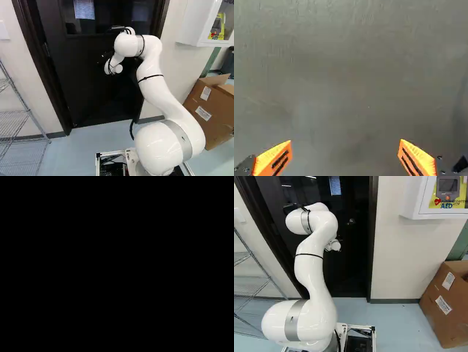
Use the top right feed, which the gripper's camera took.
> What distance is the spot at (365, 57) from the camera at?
184 millimetres
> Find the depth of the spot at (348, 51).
174 millimetres
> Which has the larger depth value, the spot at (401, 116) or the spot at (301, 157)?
The spot at (401, 116)
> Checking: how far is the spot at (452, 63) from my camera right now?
236 millimetres
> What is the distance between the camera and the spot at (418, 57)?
211 millimetres
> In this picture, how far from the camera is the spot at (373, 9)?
167 millimetres
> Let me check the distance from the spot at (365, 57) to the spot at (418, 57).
80 millimetres
